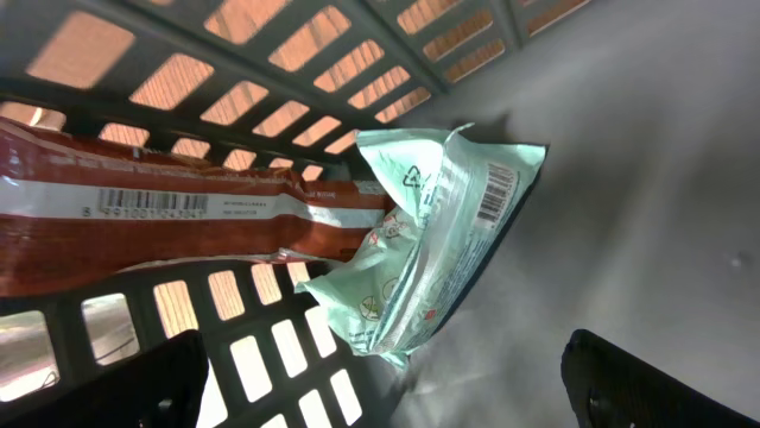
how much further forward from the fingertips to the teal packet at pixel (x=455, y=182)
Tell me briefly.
Around 0.070 meters to go.
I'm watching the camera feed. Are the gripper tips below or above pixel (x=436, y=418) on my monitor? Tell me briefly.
The gripper tips appear above pixel (x=436, y=418) in the frame.
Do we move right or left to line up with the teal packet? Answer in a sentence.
For the teal packet, it's right.
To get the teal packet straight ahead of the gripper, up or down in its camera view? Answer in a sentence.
Camera frame says up.
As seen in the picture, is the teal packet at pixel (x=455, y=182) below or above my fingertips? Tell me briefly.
The teal packet at pixel (x=455, y=182) appears above the fingertips in the picture.
